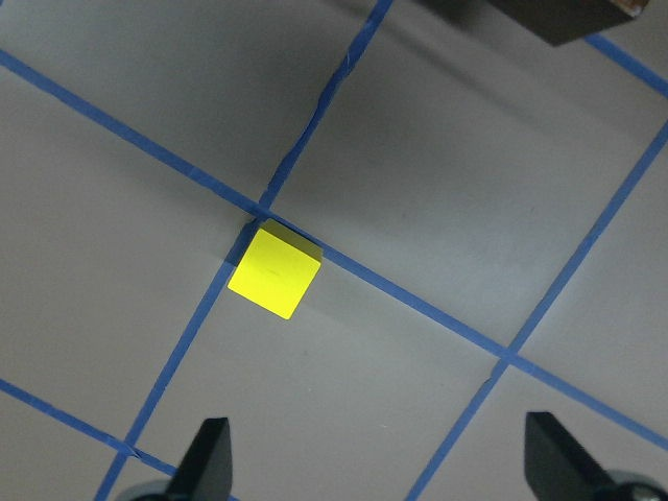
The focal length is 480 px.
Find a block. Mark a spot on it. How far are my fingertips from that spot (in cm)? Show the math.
Where the fingertips would meet: pixel (374, 426), depth ≈ 16.0 cm
Block: pixel (279, 265), depth ≈ 33.4 cm
Ahead = object depth − fingertip depth = 33.4 − 16.0 = 17.4 cm
Right of the fingertips ≈ -5.2 cm
Down from the fingertips ≈ -4.8 cm
Distance = √(ahead² + right² + down²) = √(17.4² + (-5.2)² + (-4.8)²) = 18.8 cm
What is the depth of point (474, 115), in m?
0.367
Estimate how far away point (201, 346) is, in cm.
40.1
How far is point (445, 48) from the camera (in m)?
0.358
